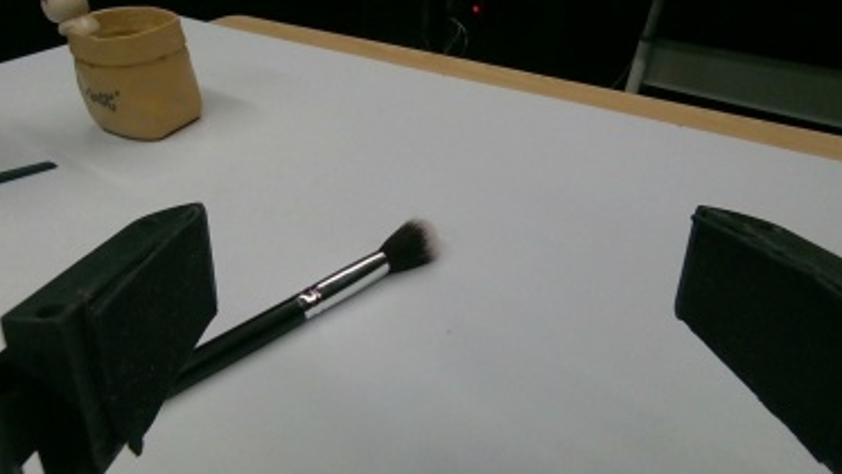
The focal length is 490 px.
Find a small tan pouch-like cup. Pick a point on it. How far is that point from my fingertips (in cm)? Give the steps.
Where the fingertips would meet: pixel (439, 231), depth ≈ 11.2 cm
Small tan pouch-like cup: pixel (134, 66), depth ≈ 32.7 cm
Ahead = object depth - fingertip depth = 32.7 - 11.2 = 21.5 cm
Right of the fingertips ≈ -18.7 cm
Down from the fingertips ≈ -9.8 cm
Total distance = √(ahead² + right² + down²) = √(21.5² + (-18.7)² + (-9.8)²) = 30.1 cm
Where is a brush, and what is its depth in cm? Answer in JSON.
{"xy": [407, 251], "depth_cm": 23.4}
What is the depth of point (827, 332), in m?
0.064
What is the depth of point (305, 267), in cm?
24.7
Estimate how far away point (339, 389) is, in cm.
19.1
